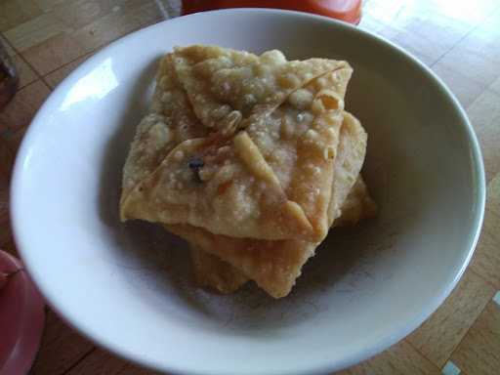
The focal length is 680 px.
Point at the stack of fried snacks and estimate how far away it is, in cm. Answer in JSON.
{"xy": [247, 163], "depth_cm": 26.8}
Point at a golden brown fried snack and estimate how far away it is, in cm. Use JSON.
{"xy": [252, 156], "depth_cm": 26.9}
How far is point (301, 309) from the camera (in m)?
0.28
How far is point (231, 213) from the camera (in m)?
0.26
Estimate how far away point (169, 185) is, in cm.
27.4
